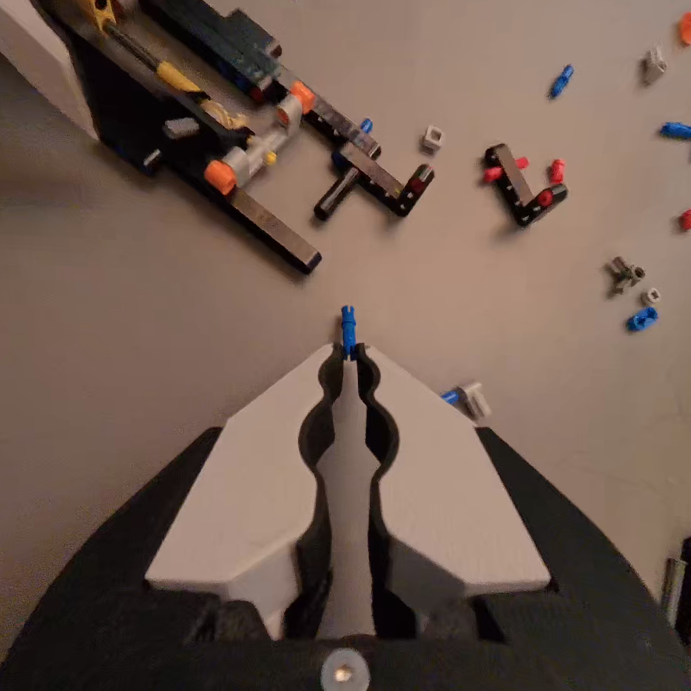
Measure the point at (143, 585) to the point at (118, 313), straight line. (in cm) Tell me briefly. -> About 11.2 centimeters apart.
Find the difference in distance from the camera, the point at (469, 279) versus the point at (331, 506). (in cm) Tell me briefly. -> Around 3.8 centimeters, I think.
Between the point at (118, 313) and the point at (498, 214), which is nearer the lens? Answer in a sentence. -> Pretty sure it's the point at (118, 313).
